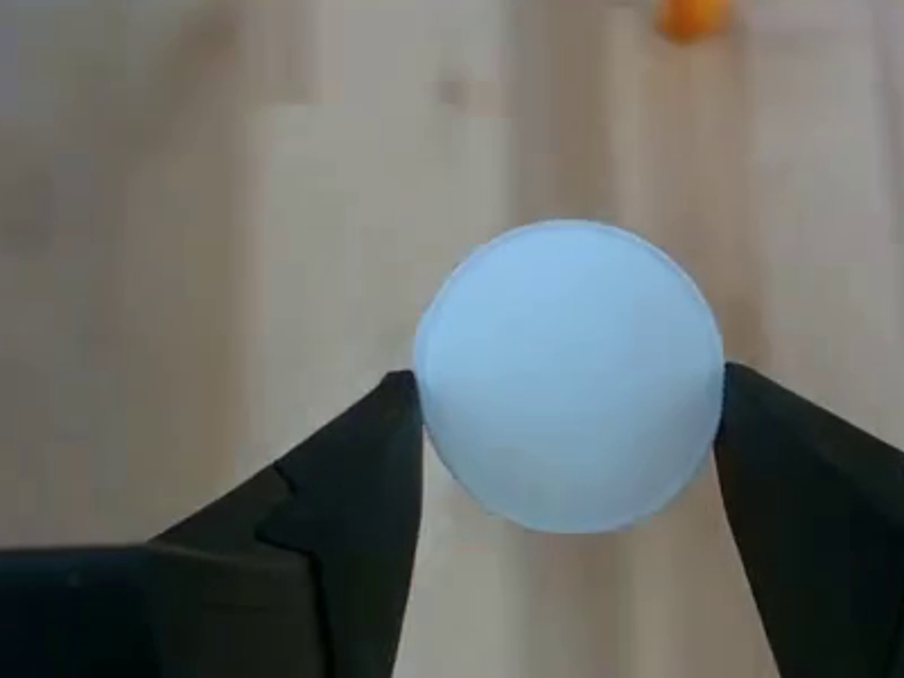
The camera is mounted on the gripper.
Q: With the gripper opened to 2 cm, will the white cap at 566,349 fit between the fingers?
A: no
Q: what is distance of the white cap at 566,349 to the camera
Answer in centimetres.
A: around 10.2 cm
